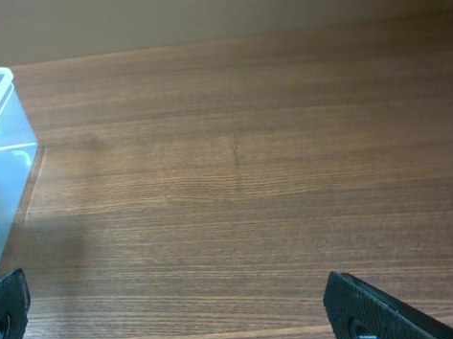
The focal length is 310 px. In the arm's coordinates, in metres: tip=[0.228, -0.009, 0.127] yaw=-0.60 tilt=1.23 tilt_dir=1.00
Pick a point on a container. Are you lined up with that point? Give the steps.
Container: pixel (7, 182)
Spot straight below the gripper: below the picture
Gap right in the picture ≈ -0.191 m
Gap up in the picture ≈ 0.169 m
Picture right, in the arm's axes = (cos(yaw), sin(yaw)) = (cos(-0.60), sin(-0.60)) = (0.825, -0.565)
Picture up, in the arm's axes = (-sin(yaw), cos(yaw)) = (0.565, 0.825)
Move = gap right · picture right + gap up · picture up = -0.191 · (0.825, -0.565) + 0.169 · (0.565, 0.825) = (-0.062, 0.247) m
Target = tip + move = (0.228, -0.009) + (-0.062, 0.247) = (0.166, 0.238) m
Distance to move = √((-0.062)² + 0.247²) = 0.255 m
Lined up (within 0.02 m)? 0.255 ≥ 0.02, so no
